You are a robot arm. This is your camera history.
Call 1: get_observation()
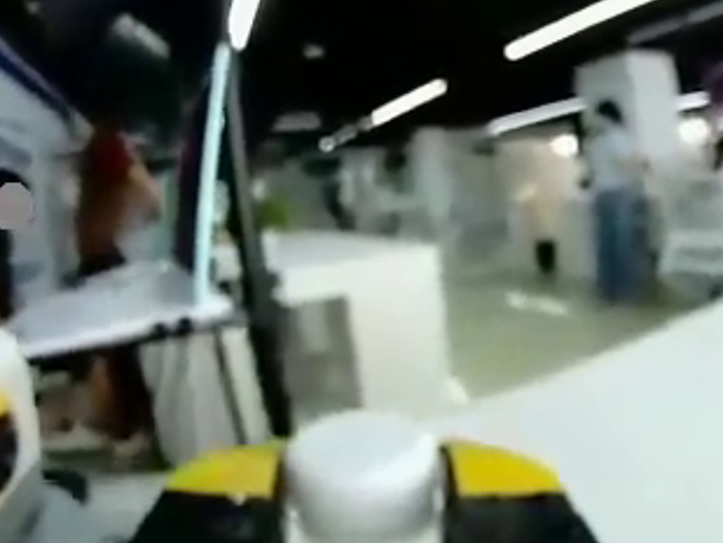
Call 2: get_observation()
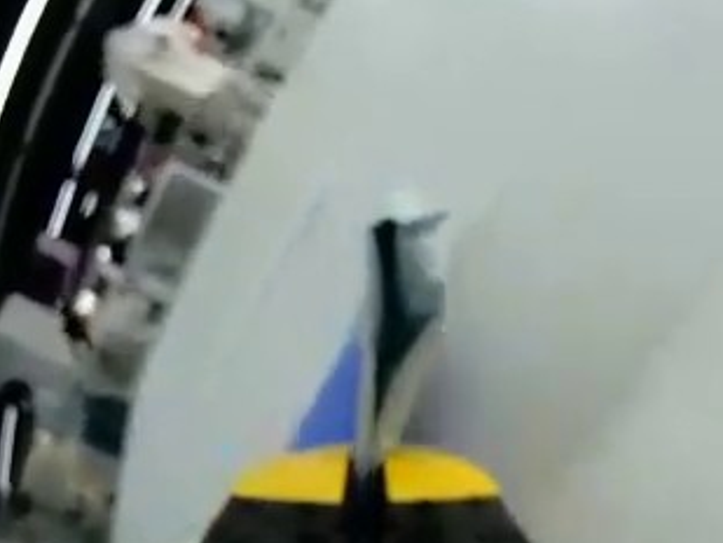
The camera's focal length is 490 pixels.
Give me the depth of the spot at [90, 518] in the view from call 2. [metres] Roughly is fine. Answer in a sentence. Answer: The depth is 3.8 meters.
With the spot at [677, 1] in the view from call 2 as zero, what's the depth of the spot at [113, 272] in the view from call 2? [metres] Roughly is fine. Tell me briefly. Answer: Roughly 3.1 meters.
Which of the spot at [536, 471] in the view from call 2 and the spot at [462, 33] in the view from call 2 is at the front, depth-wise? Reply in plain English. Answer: Going with the spot at [536, 471] in the view from call 2.
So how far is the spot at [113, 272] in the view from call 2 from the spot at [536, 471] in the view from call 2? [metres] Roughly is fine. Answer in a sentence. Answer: It comes to 3.6 meters.
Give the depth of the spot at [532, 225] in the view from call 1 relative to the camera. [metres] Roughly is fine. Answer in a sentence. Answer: It's about 4.6 meters away.
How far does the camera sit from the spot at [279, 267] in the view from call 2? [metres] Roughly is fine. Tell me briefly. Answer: 0.4 meters, roughly.
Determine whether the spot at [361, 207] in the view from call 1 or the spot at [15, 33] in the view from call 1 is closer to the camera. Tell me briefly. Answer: Closer: the spot at [15, 33] in the view from call 1
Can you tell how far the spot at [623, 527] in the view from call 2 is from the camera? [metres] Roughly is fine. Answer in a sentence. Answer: That's 0.1 meters.
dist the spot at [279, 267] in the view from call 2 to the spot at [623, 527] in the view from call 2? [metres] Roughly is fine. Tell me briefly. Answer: 0.3 meters
